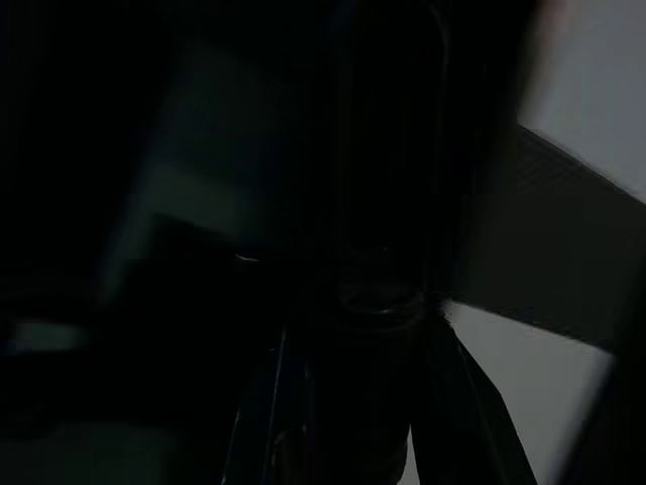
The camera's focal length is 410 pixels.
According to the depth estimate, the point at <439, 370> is 7.6cm from the camera.
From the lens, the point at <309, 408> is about 7.0cm away.
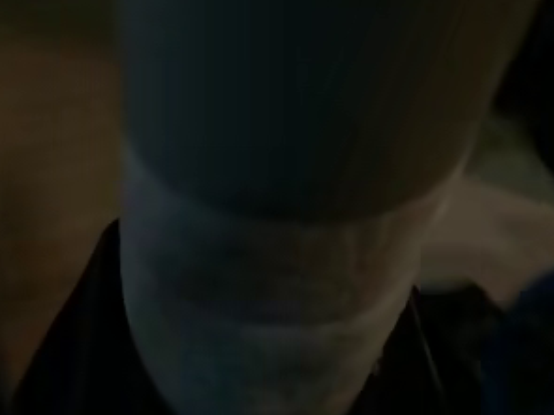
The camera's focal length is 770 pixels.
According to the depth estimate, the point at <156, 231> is 5.8cm from the camera.
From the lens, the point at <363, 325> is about 6.2cm away.
